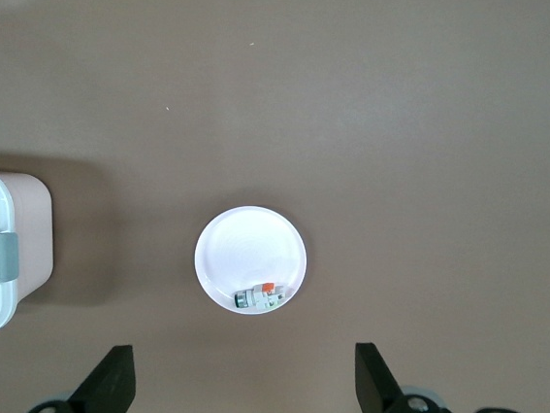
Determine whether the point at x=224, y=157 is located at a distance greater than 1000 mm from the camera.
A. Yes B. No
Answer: B
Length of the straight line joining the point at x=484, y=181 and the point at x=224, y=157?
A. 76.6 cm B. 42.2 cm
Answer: B
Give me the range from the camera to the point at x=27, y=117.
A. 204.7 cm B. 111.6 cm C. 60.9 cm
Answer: C
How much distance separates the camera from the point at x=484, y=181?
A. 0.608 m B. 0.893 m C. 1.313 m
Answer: A
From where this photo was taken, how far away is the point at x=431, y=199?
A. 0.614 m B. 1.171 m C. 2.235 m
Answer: A
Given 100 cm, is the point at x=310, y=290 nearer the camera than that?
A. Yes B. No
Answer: A
